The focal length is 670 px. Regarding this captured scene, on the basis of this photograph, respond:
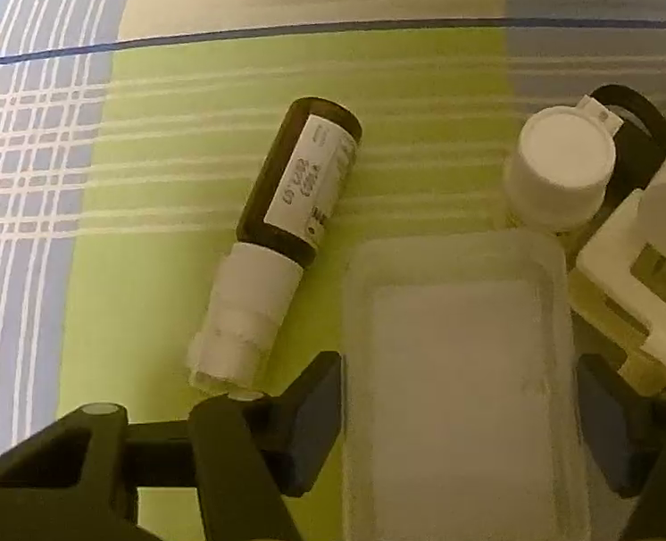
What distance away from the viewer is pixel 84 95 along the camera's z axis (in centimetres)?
22.8

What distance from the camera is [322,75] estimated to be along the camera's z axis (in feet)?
0.720

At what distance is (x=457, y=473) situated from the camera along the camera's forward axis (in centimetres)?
12.5

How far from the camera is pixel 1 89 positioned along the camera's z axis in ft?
0.769

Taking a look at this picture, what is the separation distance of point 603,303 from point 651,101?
8.7 centimetres

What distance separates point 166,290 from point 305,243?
50 millimetres

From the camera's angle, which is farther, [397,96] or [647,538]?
[397,96]

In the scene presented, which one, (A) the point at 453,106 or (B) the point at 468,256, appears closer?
(B) the point at 468,256

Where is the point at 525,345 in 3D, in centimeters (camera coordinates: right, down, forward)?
(3.9, 1.6, 13.2)

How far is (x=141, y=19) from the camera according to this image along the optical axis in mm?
236

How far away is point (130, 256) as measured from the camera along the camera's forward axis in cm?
20.5

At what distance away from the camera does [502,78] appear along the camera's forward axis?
21.2 centimetres

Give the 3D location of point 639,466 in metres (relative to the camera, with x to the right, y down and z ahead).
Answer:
(0.044, 0.031, 0.089)

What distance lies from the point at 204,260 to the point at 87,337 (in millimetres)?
45

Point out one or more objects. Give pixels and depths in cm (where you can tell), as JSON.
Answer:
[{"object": "clear flat plastic case", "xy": [462, 353]}, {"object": "brown dropper bottle", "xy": [287, 228], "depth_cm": 17.8}, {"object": "small white-capped bottle", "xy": [560, 166], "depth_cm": 14.9}]

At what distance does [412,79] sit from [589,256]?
3.57 inches

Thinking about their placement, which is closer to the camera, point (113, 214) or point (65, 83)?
point (113, 214)

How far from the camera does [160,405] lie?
18.8 centimetres
